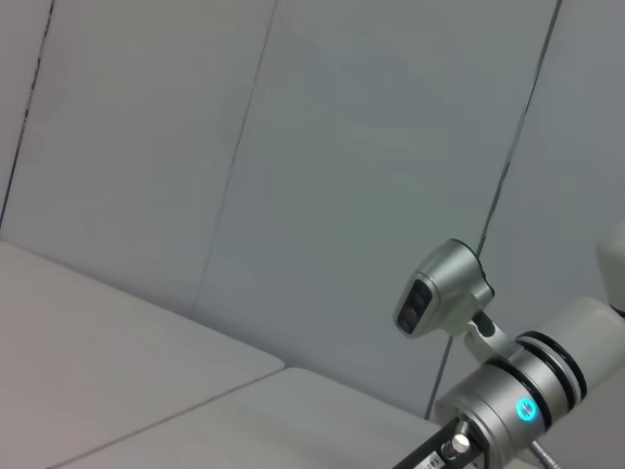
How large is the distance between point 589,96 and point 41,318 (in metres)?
0.735

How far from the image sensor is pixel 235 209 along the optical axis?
0.999 meters

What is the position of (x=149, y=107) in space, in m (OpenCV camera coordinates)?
(-0.257, -0.201, 1.040)

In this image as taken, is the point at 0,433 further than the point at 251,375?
No

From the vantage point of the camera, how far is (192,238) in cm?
102.2

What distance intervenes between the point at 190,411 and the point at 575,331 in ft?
1.269

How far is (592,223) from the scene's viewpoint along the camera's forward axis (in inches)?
33.12

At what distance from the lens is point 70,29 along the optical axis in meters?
1.078

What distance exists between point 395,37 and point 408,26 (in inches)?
0.87

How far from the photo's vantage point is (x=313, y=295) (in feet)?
3.153

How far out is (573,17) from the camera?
843 millimetres

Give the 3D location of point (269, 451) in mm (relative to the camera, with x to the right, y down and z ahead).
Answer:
(-43, 214, 657)

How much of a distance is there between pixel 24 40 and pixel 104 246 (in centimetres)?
35.0

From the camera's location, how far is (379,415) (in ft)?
2.809

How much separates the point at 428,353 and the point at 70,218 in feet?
2.021

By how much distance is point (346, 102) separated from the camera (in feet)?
3.084

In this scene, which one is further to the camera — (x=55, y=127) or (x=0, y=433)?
(x=55, y=127)

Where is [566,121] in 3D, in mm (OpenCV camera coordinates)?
(320, -143, 847)

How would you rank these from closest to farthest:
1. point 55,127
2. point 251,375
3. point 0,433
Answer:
point 0,433
point 251,375
point 55,127

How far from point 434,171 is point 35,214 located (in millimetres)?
665

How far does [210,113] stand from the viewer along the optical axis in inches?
39.68

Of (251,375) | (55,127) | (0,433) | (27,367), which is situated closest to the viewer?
(0,433)
